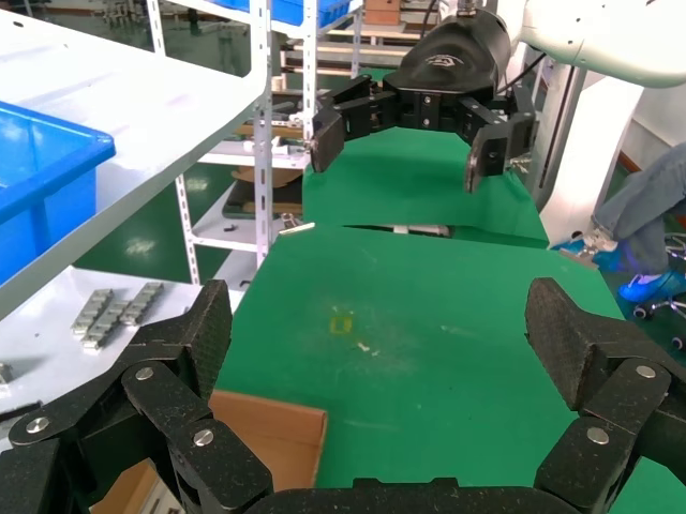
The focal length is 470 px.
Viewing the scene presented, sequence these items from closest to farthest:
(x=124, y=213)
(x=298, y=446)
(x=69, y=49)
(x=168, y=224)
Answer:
(x=124, y=213) < (x=298, y=446) < (x=69, y=49) < (x=168, y=224)

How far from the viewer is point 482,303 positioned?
0.75 m

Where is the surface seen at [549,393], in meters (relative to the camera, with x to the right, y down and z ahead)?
(0.268, 0.178, 0.599)

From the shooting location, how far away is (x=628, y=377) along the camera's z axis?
10.0cm

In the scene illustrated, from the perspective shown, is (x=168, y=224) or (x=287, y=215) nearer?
(x=287, y=215)

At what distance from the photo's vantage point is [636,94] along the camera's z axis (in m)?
1.62

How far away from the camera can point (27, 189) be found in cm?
29.2

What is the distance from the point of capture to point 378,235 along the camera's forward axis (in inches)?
36.23

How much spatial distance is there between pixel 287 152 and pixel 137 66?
2.980 feet

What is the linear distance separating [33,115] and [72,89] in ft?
0.99

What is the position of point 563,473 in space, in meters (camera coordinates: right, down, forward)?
(0.036, 0.036, 0.076)

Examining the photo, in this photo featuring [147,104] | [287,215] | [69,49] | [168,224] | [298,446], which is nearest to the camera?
[298,446]

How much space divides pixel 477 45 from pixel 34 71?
621 mm

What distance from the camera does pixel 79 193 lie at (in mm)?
350

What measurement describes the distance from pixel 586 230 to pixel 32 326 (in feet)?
6.40

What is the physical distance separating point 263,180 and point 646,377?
0.76m

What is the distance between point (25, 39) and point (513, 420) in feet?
2.97

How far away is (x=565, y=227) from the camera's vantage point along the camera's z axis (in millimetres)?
1960

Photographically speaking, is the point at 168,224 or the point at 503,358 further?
the point at 168,224

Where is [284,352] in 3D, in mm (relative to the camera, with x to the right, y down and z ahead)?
(-80, 132, 642)

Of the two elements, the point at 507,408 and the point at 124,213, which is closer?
the point at 124,213

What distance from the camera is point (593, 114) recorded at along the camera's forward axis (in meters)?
1.69

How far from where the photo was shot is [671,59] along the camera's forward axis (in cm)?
51.3
